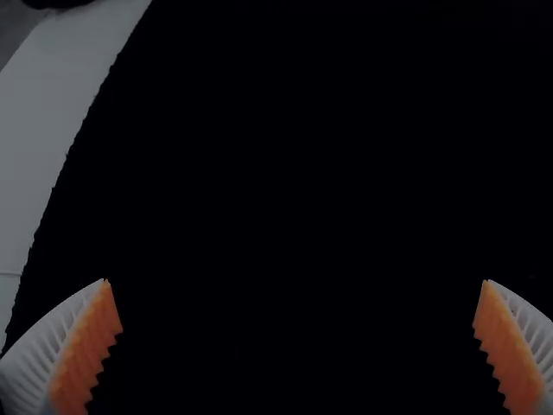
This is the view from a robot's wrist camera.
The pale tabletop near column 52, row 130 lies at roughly 38cm from the camera.
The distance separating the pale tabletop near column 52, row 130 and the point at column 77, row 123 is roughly 3cm.
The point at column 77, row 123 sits 38cm from the camera.
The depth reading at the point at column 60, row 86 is 43cm.
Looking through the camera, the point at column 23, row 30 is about 54cm away.
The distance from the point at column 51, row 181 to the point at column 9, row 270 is 9cm.
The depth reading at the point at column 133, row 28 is 50cm.
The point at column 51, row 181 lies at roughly 34cm from the camera.
